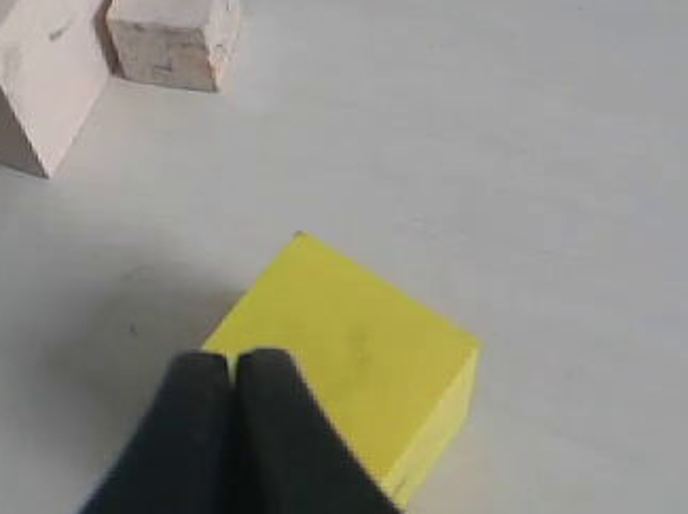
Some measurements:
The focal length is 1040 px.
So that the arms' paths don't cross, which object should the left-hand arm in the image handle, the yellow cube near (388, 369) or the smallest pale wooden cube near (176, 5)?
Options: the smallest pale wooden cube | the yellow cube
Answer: the smallest pale wooden cube
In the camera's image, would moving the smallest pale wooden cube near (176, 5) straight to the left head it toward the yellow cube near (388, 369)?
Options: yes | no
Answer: no
